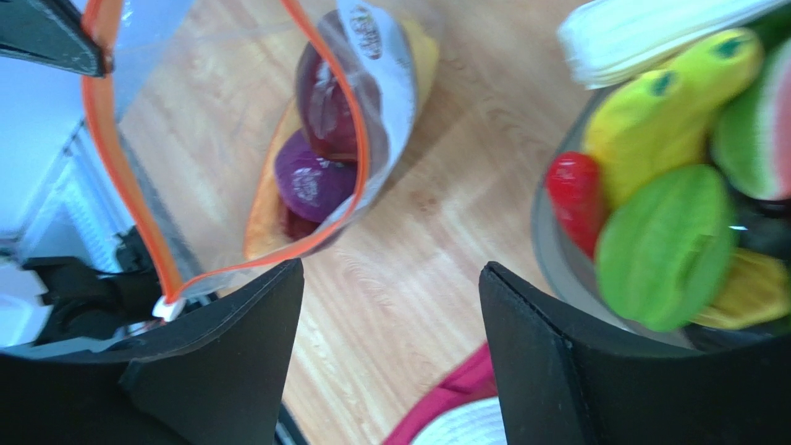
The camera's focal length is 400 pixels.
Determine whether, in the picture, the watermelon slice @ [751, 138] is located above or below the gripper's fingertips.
above

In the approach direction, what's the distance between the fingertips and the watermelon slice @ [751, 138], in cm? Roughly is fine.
6 cm

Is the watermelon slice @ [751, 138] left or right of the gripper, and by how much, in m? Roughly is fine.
right 0.16 m

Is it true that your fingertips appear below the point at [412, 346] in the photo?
no

